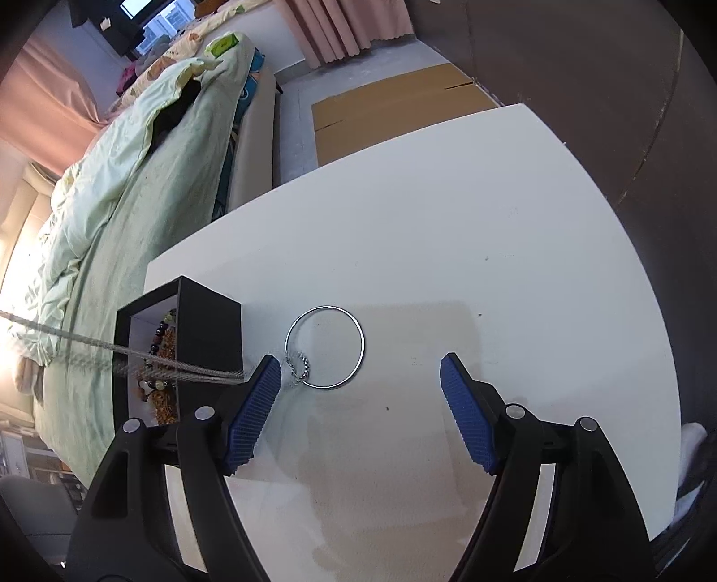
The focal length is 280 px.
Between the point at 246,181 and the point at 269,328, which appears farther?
the point at 246,181

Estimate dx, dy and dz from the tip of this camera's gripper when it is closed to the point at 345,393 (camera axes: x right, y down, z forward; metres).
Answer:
(-0.009, 0.025, 0.022)

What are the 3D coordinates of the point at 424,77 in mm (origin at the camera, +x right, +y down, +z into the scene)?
(279, -901, 912)

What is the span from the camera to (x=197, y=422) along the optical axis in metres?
0.064

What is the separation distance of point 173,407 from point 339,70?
1604mm

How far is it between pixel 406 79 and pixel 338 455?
129.8cm

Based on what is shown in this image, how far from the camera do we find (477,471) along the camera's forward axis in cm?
11.1

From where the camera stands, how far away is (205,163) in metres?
0.450

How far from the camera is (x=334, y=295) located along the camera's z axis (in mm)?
175

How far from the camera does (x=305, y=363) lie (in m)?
0.165

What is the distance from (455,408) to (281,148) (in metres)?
1.168

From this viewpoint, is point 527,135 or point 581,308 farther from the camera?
point 527,135

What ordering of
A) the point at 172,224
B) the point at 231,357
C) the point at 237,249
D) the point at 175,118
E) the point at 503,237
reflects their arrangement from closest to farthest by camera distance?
the point at 503,237 → the point at 231,357 → the point at 237,249 → the point at 172,224 → the point at 175,118

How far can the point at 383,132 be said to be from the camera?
84.9 cm

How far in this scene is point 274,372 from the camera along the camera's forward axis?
10.6 cm

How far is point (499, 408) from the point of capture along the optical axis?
75mm

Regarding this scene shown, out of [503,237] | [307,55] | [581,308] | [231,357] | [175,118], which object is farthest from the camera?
[307,55]

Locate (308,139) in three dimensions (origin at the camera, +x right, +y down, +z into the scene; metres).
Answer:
(-0.200, -0.582, 0.971)

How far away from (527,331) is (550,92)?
72.6cm

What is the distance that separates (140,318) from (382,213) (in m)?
0.221

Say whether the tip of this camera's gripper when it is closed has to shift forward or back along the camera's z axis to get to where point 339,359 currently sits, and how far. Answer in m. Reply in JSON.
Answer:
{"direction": "forward", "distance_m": 0.030}

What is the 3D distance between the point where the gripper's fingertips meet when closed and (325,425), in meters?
0.054

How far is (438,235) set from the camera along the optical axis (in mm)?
164

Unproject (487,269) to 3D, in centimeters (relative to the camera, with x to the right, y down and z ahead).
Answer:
(7.4, -1.0, 14.7)

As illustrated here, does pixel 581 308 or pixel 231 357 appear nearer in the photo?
pixel 581 308

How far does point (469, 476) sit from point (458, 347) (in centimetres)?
7.3

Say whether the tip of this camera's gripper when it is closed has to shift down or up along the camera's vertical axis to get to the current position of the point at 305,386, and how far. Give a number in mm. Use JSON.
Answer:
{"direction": "down", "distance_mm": 25}
